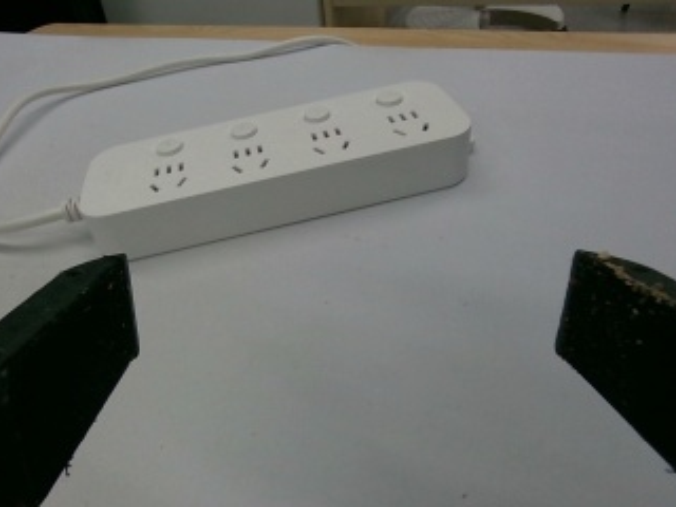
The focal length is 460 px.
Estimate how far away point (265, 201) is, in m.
0.229
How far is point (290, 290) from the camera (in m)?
0.208
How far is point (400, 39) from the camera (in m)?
0.456
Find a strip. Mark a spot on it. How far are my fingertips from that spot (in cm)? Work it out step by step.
Where the fingertips would meet: at (337, 280), depth ~ 11.2 cm
Strip: at (277, 163), depth ~ 22.8 cm
Forward = object depth - fingertip depth = 22.8 - 11.2 = 11.6 cm
Right of the fingertips ~ -2.1 cm
Down from the fingertips ~ -5.1 cm
Straight-line distance = sqrt(forward**2 + right**2 + down**2) = sqrt(11.6**2 + (-2.1)**2 + (-5.1)**2) = 12.8 cm
